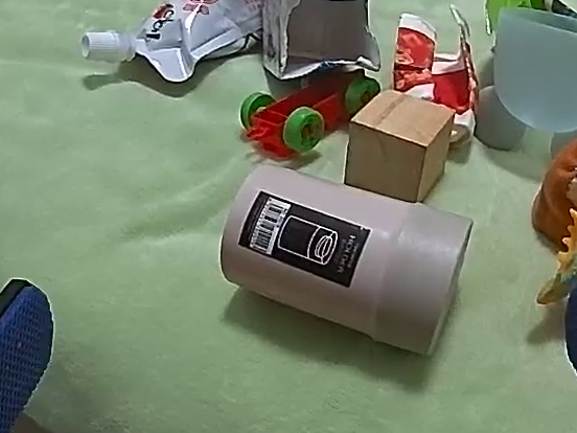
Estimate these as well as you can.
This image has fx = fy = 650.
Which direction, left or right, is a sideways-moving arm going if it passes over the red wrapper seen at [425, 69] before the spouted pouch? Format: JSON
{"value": "left"}
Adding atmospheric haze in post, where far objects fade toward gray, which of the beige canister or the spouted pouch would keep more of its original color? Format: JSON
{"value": "the beige canister"}
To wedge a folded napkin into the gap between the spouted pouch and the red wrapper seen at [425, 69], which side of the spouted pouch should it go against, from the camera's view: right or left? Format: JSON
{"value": "right"}
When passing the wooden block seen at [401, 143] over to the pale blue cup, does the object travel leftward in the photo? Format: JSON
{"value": "no"}
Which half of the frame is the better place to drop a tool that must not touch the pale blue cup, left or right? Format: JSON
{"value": "left"}
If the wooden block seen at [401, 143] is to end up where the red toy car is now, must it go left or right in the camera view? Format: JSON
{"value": "left"}
